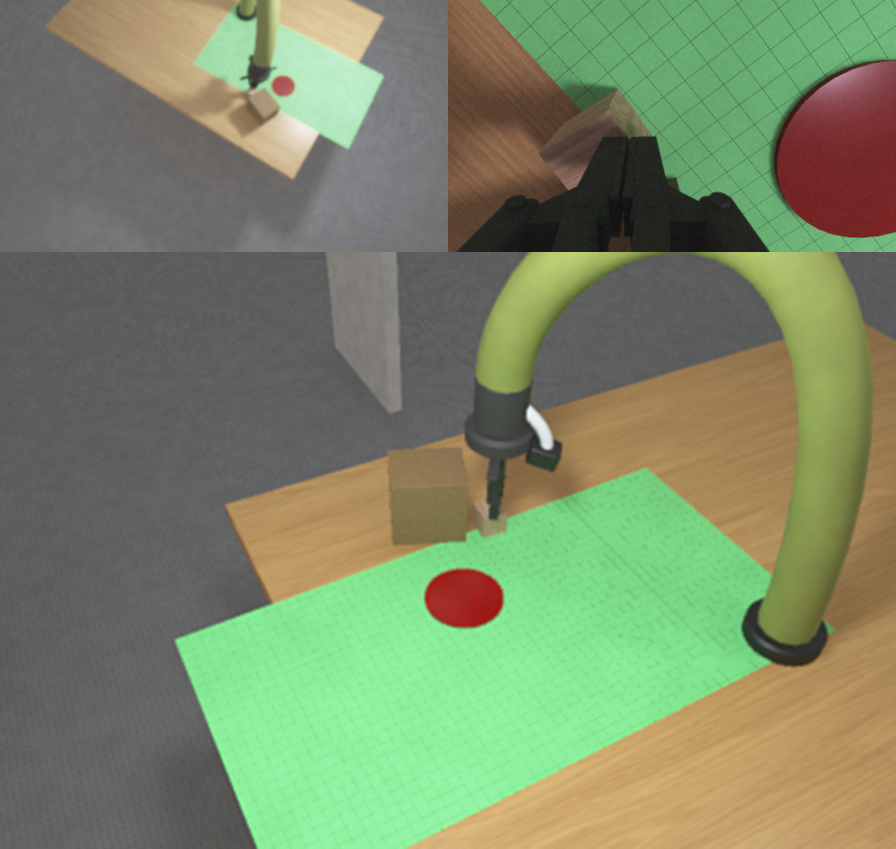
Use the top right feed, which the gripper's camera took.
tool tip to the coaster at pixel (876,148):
12.1 centimetres
